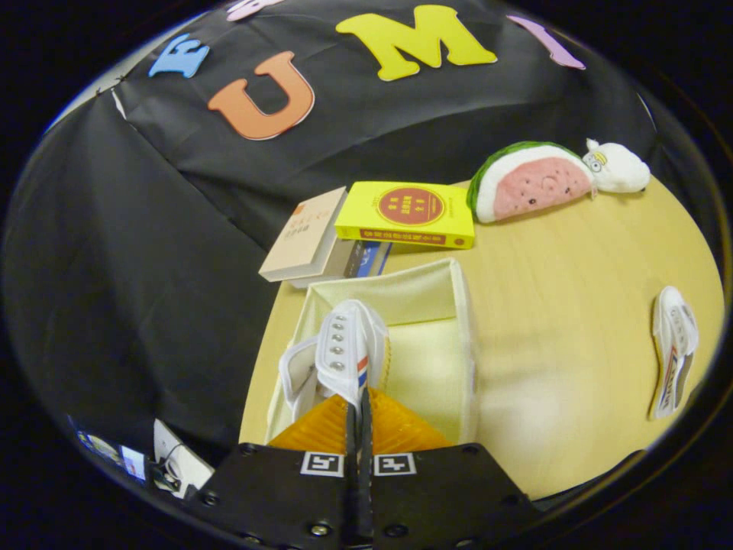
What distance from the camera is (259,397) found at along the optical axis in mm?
399

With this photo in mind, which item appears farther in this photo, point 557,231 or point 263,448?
point 557,231

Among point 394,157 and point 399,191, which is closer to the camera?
point 399,191

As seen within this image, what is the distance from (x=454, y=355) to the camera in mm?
311

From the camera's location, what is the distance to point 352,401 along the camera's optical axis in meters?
0.114

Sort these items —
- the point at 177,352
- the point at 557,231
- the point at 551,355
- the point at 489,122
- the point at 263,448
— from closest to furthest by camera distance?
the point at 263,448 → the point at 551,355 → the point at 557,231 → the point at 489,122 → the point at 177,352

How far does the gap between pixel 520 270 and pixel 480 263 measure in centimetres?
7.7

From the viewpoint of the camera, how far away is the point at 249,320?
87.1 cm

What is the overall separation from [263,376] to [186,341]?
1.569 feet

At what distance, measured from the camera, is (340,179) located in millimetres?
734

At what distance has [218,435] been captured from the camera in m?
0.631

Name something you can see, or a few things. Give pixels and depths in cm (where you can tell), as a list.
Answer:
- yellow book (410, 214): 45.6 cm
- open cream fabric storage box (463, 321)
- tan book (303, 237): 51.1 cm
- small white plush (616, 167)
- white shoe (345, 347)
- watermelon-slice plush (532, 182): 34.6 cm

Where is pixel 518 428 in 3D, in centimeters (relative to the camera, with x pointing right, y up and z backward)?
(19.1, -21.9, -19.9)

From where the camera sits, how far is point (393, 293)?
1.025 ft

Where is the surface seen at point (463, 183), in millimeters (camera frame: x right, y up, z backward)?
(270, 295, -608)

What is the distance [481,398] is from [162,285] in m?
0.943

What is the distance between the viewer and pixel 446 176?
67.0 cm

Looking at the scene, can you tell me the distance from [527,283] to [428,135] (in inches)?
21.09
